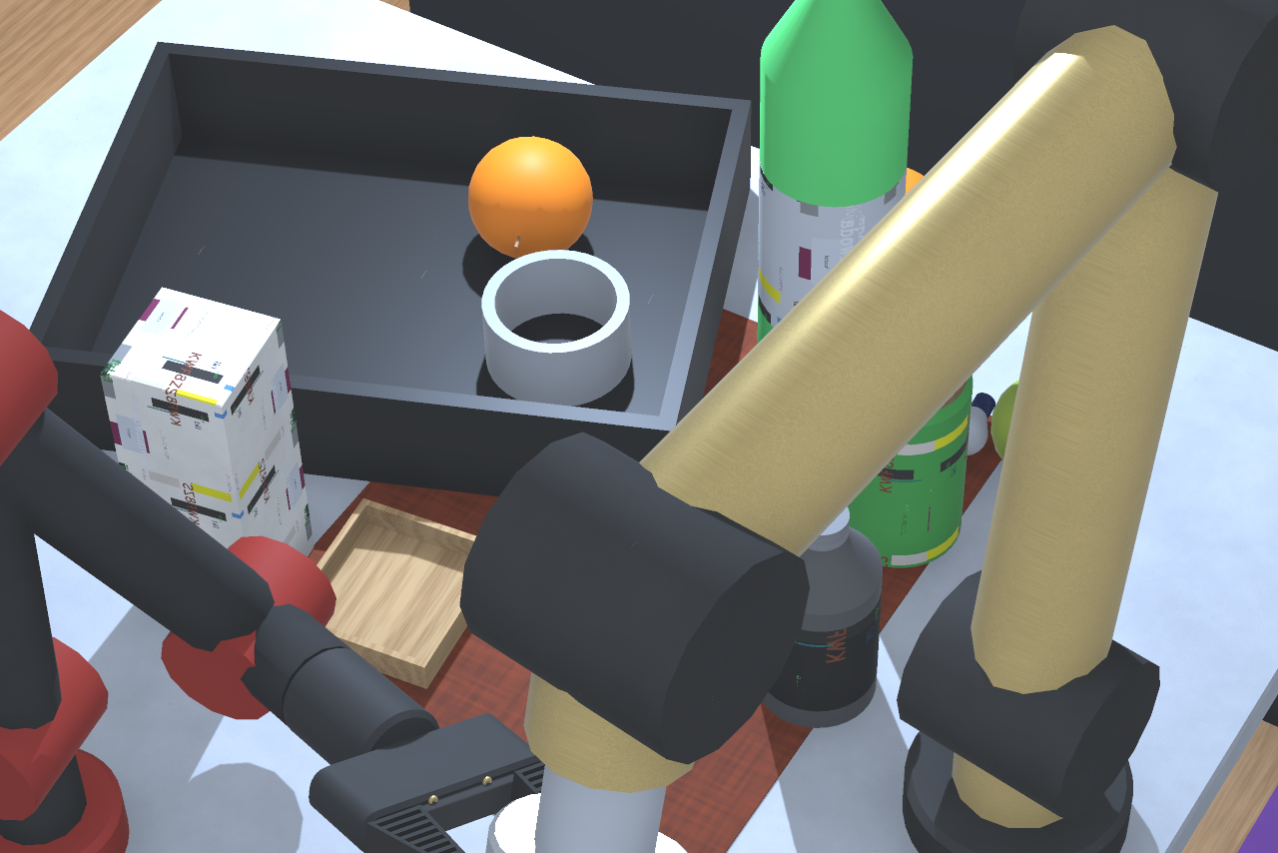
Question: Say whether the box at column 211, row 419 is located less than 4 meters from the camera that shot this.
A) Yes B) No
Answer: A) Yes

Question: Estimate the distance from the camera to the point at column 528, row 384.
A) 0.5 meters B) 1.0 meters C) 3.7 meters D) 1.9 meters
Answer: D) 1.9 meters

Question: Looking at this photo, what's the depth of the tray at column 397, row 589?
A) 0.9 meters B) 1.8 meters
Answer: B) 1.8 meters

